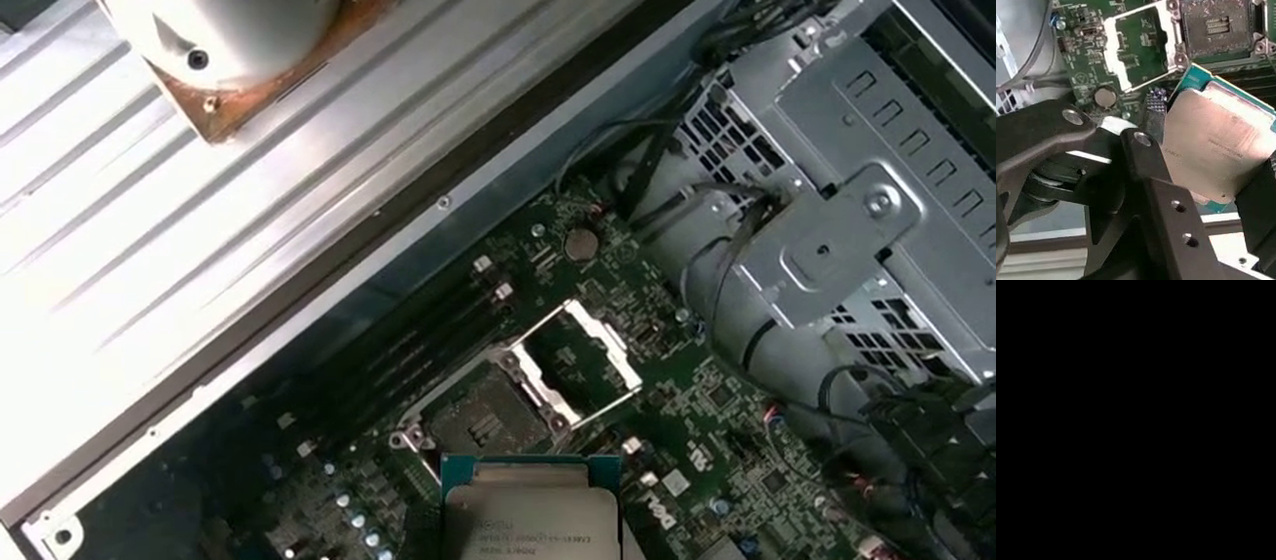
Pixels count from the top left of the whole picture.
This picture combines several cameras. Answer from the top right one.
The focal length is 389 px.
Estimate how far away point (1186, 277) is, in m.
0.07
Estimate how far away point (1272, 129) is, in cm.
14.1
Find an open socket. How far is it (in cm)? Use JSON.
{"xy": [1217, 23], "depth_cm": 33.1}
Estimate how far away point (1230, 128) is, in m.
0.14
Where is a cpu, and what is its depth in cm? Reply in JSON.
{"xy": [1232, 132], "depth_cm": 13.7}
